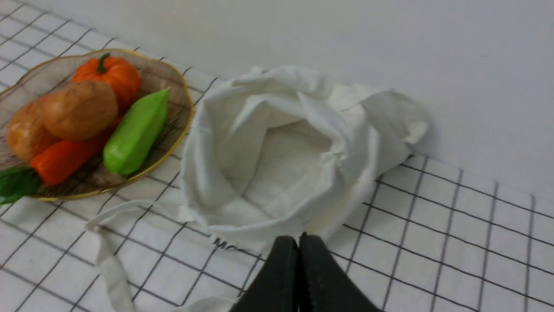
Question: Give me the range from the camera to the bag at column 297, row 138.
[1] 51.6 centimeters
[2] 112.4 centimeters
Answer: 1

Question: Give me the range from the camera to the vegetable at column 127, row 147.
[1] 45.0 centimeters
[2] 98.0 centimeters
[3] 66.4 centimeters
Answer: 1

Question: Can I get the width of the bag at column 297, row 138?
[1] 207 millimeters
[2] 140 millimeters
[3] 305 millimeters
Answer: 1

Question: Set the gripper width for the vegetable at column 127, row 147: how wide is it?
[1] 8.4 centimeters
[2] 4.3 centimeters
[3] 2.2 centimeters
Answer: 2

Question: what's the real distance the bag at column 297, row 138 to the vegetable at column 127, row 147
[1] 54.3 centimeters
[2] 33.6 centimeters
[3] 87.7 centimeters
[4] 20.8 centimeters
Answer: 4

